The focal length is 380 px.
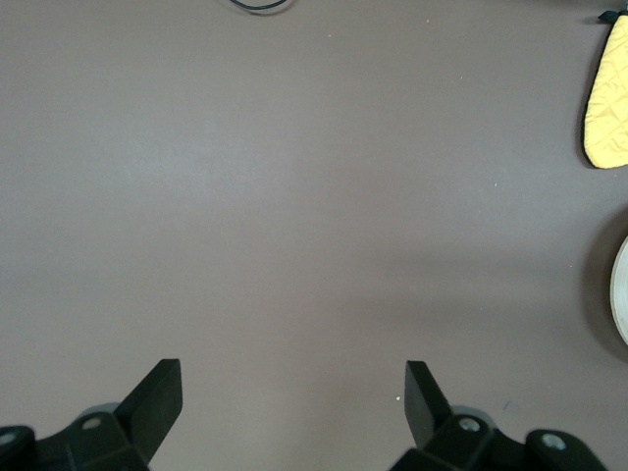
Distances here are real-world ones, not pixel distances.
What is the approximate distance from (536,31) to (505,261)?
369 mm

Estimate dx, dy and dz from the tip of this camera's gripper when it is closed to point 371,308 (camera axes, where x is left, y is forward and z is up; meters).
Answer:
(-0.101, 0.472, -0.053)

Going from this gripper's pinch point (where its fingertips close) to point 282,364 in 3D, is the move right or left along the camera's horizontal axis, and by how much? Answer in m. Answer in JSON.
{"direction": "left", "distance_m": 0.049}

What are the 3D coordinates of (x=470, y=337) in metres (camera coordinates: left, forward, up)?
(-0.259, 0.641, -0.165)

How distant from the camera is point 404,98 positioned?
23.92 inches

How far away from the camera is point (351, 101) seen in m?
0.608

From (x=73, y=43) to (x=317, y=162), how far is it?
435 millimetres

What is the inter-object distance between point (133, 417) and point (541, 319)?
0.685 metres

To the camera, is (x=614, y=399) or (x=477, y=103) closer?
(x=477, y=103)

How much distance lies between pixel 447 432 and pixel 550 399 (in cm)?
69.7

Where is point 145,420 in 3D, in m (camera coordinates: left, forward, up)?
(0.055, 0.121, -0.058)

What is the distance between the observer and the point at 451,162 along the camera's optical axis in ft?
2.021

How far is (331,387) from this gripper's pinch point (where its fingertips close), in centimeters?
52.2

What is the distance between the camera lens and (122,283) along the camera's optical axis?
636 mm

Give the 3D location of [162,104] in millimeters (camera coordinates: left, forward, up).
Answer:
(250, 611, 219)

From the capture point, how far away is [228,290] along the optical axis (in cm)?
63.6

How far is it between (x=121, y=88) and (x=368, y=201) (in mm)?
440

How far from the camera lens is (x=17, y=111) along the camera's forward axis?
613mm

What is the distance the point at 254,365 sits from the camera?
64.7 cm

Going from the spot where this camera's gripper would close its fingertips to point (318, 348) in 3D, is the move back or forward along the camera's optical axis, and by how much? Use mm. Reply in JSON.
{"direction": "forward", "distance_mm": 479}

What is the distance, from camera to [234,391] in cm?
65.2

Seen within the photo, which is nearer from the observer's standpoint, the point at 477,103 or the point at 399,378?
the point at 477,103

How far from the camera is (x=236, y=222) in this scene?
2.053 ft

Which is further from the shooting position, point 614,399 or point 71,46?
point 614,399

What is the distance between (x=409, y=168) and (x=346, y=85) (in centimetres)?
16.6
